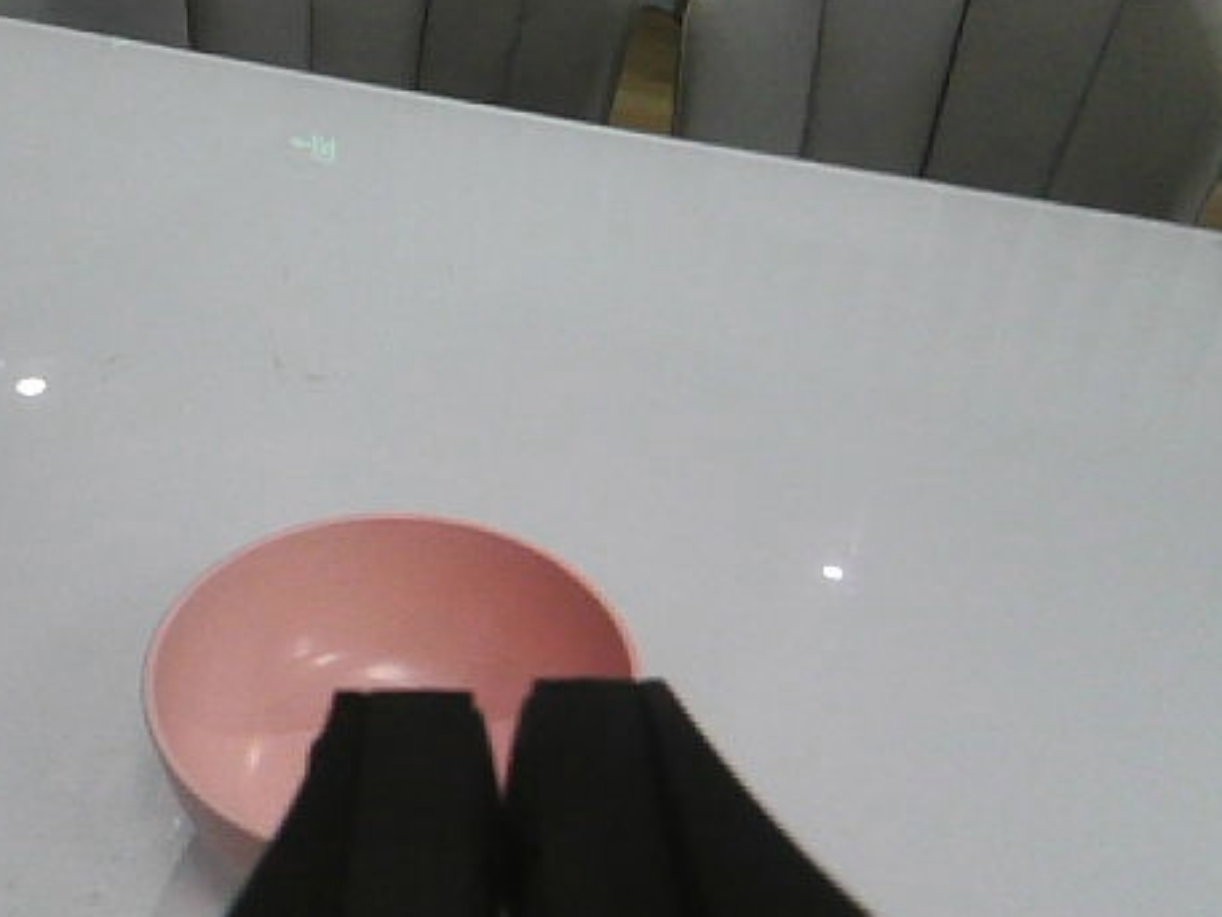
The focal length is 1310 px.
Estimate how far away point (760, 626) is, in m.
0.474
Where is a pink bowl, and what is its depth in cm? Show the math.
Position in the image: (375, 602)
Opposite edges: (151, 721), (592, 591)
Apparent size = sqrt((592 - 151)^2 + (721 - 591)^2) = 460 px
Real size: about 13.4 cm
Distance = focal length * real size / apparent size = 1310 * 13.4 / 460 = 38.2 cm
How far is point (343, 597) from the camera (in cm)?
40.8
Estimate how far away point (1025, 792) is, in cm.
41.7
